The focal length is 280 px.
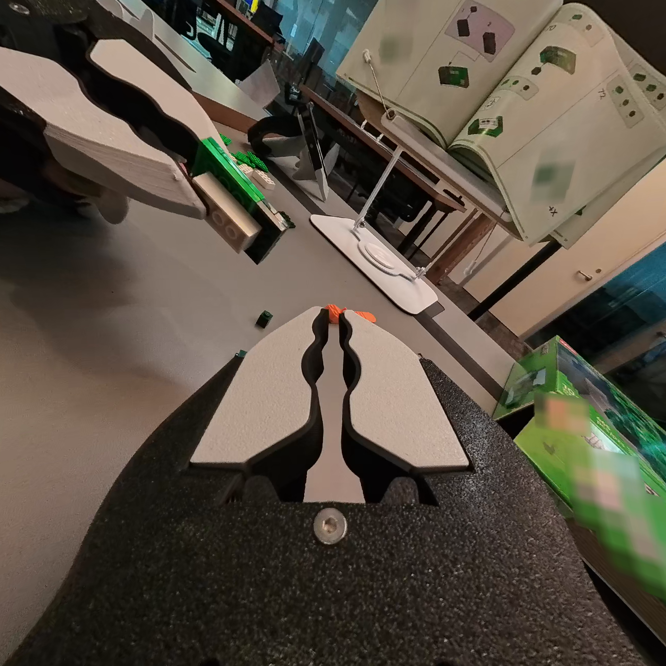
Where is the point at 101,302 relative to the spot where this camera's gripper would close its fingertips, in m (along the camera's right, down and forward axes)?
(-0.137, -0.008, 0.021)

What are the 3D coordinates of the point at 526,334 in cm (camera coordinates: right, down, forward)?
(228.7, 1.4, 329.8)

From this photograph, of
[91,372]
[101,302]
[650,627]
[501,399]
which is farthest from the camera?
[501,399]

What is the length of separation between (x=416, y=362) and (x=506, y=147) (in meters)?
0.336

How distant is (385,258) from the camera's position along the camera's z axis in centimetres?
46.4

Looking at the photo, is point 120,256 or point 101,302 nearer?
point 101,302

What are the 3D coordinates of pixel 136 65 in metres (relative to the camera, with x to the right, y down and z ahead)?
(-0.093, -0.127, 0.133)

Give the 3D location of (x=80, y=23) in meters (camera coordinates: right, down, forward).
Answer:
(-0.116, -0.142, 0.128)

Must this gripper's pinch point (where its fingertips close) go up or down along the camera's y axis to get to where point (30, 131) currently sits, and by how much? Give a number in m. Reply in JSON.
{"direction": "up", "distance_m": 0.063}

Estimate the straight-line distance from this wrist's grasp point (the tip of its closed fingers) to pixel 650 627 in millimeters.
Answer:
311

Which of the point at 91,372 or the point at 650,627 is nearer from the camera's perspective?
the point at 91,372

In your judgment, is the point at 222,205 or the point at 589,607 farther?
the point at 222,205

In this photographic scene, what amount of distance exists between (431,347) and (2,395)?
357 millimetres

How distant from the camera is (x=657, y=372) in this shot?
2.337m

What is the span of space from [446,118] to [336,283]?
23.7 cm

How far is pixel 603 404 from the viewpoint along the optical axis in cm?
30.1

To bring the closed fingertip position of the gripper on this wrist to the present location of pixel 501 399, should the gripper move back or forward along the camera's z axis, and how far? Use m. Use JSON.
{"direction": "forward", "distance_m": 0.203}

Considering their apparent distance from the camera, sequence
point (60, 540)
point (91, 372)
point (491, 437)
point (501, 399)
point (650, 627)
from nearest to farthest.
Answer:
point (491, 437), point (60, 540), point (91, 372), point (650, 627), point (501, 399)

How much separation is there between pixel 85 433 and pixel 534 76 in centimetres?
48.2

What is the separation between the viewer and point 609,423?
266 mm

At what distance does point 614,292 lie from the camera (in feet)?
9.387

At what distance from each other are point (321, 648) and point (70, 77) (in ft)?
0.637

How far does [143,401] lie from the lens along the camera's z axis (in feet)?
0.463

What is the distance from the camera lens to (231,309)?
0.217 meters

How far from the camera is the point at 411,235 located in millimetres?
1939

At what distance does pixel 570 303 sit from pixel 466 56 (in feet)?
11.751

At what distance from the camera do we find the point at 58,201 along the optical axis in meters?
0.144
